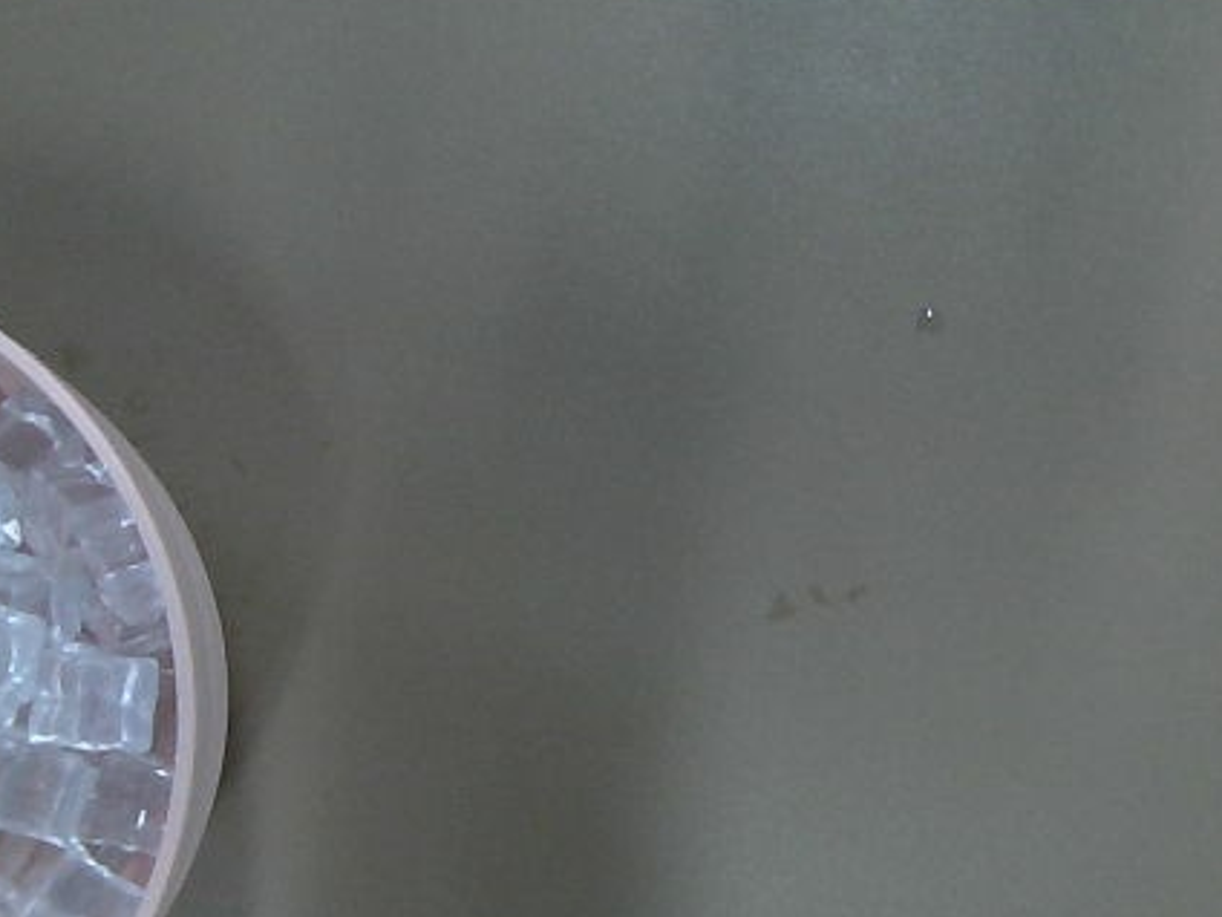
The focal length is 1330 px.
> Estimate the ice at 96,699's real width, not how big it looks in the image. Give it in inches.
about 1.0 in
